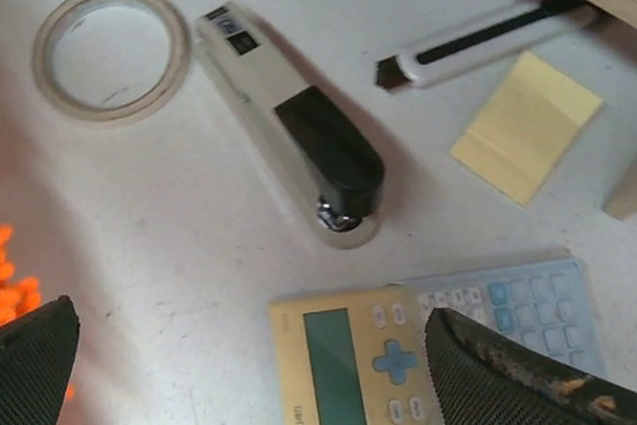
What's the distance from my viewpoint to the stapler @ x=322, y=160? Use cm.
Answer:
26.0
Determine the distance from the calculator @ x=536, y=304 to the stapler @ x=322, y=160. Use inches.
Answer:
5.2
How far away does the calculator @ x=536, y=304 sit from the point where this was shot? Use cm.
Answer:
27.9
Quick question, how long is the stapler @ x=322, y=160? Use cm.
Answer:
15.0
